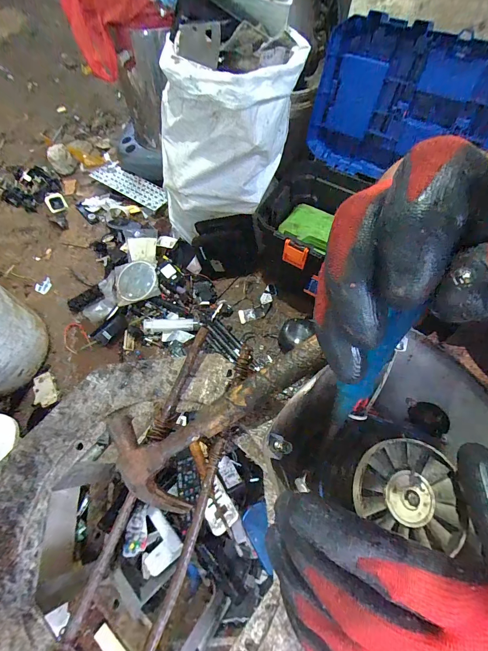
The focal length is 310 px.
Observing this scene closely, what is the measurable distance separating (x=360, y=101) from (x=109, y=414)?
0.79 m

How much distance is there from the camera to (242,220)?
75.6 cm

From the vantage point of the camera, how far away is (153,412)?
39.3 cm

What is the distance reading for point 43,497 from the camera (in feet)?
1.19

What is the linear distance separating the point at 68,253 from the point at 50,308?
0.627 ft

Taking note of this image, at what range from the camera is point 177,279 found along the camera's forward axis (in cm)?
84.7

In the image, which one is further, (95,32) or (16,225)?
(16,225)

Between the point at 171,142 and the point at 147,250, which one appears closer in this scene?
the point at 171,142

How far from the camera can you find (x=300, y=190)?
816 mm

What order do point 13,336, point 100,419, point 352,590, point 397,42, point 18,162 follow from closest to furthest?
point 352,590, point 100,419, point 397,42, point 13,336, point 18,162

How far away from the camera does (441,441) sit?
0.892 feet

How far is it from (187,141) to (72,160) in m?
0.70

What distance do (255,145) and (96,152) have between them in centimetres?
86.1

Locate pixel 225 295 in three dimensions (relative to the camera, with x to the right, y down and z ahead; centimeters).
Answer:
(-5.1, -8.2, 84.6)

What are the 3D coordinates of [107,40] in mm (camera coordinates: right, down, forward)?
(-324, -676, 741)

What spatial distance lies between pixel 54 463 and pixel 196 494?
1.032 feet

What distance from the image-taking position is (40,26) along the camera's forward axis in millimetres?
1232

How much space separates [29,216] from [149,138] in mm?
464

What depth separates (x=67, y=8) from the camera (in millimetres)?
716

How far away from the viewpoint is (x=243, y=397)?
342mm

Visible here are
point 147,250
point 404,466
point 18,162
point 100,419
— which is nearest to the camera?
point 404,466

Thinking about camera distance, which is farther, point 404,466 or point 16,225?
point 16,225

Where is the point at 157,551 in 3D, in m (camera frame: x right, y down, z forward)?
(-0.162, 0.422, 0.583)
